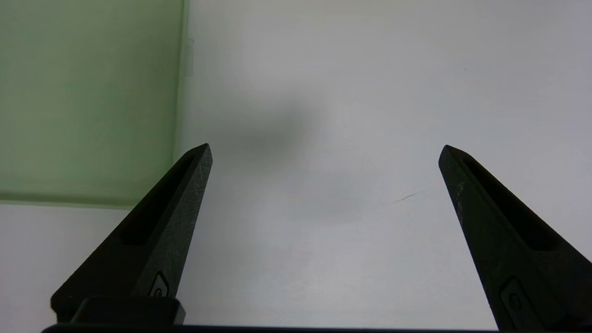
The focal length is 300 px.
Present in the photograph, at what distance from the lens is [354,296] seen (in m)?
0.263

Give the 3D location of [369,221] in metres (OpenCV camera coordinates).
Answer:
(0.062, 0.047, 0.265)

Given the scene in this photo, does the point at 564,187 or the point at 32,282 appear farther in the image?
the point at 564,187

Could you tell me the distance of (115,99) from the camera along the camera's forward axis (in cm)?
23.7

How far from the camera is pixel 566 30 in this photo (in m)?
0.294

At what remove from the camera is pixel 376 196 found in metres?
0.266

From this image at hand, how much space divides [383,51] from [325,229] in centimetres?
16.7

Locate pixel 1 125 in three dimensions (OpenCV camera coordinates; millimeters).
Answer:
(-226, -33, 226)

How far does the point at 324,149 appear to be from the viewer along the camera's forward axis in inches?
10.25

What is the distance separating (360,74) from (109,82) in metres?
0.208

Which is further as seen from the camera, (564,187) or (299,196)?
(564,187)

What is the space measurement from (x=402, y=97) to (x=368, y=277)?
16.4 cm

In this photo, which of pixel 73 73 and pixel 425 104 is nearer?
pixel 73 73

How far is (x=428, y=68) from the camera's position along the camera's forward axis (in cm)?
27.4

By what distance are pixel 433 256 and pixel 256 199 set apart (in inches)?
6.63

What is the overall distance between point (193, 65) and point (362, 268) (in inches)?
8.87

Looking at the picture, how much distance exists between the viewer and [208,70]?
0.817ft

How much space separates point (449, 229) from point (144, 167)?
271 mm

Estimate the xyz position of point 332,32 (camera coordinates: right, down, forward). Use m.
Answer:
(0.030, -0.120, 0.263)

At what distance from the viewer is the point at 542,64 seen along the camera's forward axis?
29.0cm

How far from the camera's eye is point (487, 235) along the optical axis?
0.083 m
